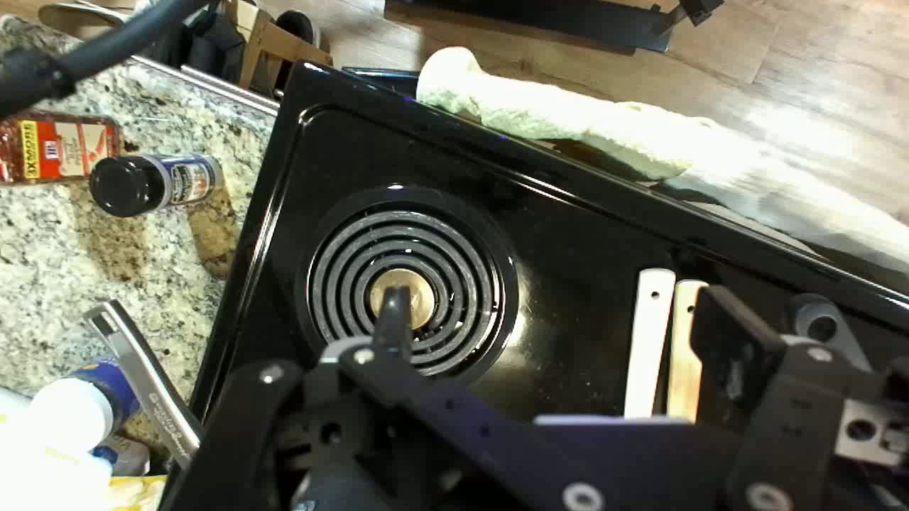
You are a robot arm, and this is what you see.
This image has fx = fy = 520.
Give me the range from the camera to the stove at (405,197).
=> about 41.5 cm
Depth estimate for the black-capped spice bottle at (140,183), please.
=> about 37.0 cm
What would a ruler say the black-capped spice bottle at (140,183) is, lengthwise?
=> about 11.2 cm
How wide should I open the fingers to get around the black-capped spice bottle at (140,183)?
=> about 3.9 cm
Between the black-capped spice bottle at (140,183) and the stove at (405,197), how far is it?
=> about 19.0 cm
